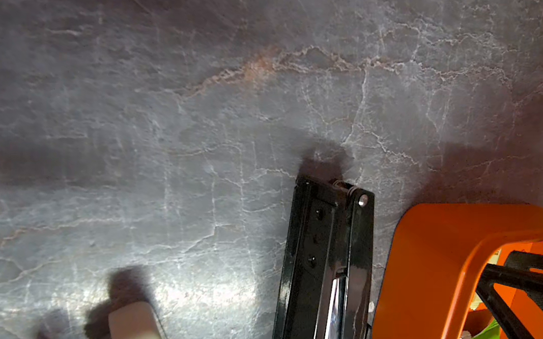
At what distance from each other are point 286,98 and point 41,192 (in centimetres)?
10.8

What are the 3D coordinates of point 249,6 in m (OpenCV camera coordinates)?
(-0.009, -0.064, 0.153)

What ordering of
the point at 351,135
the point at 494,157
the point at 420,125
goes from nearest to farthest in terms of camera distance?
the point at 351,135 < the point at 420,125 < the point at 494,157

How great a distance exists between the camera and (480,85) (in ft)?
0.745

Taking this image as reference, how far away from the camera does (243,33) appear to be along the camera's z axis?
0.505 feet

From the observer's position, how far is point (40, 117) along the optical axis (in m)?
0.130

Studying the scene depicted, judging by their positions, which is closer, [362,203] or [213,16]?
[213,16]

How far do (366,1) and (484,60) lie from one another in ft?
0.341

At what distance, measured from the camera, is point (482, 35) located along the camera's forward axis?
0.710 ft

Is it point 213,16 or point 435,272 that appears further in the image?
point 435,272

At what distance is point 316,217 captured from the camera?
6.67 inches

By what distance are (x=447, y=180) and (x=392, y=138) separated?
0.064 meters

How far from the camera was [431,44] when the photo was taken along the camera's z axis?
20.1 cm

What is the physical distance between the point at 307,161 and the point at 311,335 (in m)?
0.086

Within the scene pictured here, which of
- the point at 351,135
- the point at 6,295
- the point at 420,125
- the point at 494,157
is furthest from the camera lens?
the point at 494,157

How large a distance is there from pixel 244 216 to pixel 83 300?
78mm

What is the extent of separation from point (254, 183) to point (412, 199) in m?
0.116

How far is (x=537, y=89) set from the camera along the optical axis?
0.256 meters

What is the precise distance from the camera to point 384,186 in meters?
0.211

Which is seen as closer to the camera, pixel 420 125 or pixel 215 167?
pixel 215 167

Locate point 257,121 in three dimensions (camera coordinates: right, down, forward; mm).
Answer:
(-6, -21, 166)

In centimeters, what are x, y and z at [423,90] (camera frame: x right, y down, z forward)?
(9.2, -4.4, 20.6)

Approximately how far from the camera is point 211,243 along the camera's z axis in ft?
0.553
